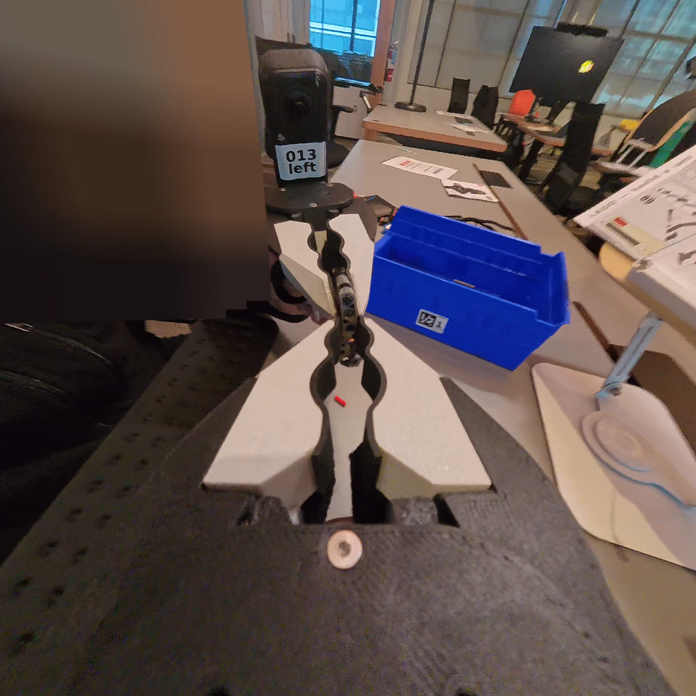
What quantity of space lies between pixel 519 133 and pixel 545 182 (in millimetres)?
2533

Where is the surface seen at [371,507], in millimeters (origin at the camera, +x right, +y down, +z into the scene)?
(21, 143, 262)

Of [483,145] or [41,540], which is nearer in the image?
[41,540]

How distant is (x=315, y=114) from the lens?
8.17 inches

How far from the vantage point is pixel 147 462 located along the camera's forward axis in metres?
0.250

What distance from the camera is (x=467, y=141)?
1511mm

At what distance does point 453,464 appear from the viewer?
6.8cm

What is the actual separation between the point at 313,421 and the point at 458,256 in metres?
0.534

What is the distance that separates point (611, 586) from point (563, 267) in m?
0.375

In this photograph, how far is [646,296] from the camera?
0.273 m

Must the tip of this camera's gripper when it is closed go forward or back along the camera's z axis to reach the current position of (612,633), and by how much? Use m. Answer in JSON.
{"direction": "back", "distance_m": 0.108}

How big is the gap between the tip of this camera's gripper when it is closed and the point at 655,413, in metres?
0.466

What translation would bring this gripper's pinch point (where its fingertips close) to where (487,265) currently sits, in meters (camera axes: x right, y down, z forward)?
(0.247, -0.131, 0.365)

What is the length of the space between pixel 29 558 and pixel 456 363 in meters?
0.440

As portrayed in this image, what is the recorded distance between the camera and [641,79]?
4.985 metres

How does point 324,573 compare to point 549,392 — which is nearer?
point 324,573

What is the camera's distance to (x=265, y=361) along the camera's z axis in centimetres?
37.0

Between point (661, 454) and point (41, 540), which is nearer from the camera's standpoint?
point (41, 540)

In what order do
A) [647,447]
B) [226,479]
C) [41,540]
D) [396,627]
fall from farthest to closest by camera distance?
[647,447], [41,540], [226,479], [396,627]

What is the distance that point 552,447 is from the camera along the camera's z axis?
0.326 metres

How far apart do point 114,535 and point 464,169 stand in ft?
5.277

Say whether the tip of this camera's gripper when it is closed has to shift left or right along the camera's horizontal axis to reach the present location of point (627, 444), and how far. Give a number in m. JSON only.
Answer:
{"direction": "right", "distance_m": 0.316}

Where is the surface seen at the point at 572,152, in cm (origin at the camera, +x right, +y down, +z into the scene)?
(163.4, -141.8, 212.2)

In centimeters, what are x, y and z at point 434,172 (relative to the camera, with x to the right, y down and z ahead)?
(36.0, -73.3, 122.1)

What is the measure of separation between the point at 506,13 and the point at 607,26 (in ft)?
5.305

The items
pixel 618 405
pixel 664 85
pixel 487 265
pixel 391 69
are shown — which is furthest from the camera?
pixel 664 85

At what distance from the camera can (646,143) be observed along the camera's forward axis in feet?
7.099
